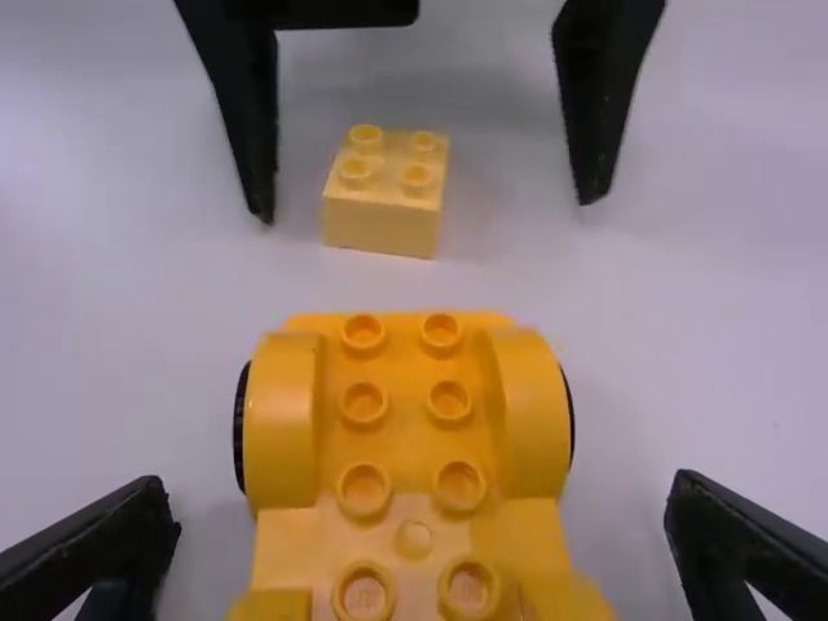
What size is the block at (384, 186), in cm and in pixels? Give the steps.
Real span ≈ 3.6 cm
Endpoints: (376, 251), (391, 131)
Apparent span = √((391 − 376)² + (251 − 131)²) = 121 px
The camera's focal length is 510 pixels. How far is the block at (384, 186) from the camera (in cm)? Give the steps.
Depth = focal length × real span ÷ apparent span = 510 × 3.6 ÷ 121 = 15.2 cm
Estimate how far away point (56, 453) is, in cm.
10.9
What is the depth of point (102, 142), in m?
0.18
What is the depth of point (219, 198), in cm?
16.1
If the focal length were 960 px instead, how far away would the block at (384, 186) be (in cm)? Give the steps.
Depth = focal length × real span ÷ apparent span = 960 × 3.6 ÷ 121 = 28.6 cm
